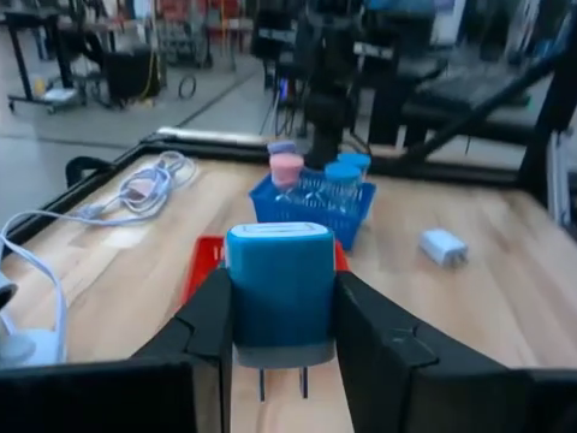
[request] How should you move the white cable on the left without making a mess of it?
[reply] Grip the coiled bundle together and lift slowly, so it doesn't tangle or snag.
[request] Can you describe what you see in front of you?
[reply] My gripper is holding a blue and white plug-like object with two metal prongs above a light wooden table. On the table are a red container, a blue basket holding bottles with pink and blue lids, a small white plug and a coiled white cable. Behind the table is a workshop-like space with a grey floor and assorted equipment.
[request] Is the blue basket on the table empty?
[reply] No, it has bottles in it.
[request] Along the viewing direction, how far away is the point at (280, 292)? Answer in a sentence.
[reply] The point at (280, 292) sits 0.092 meters from the camera.
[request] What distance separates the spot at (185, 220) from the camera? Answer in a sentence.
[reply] The spot at (185, 220) sits 0.547 meters from the camera.
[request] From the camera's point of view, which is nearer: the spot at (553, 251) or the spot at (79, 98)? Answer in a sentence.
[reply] The nearer to the camera, of the spot at (553, 251) and the spot at (79, 98), is the spot at (553, 251).
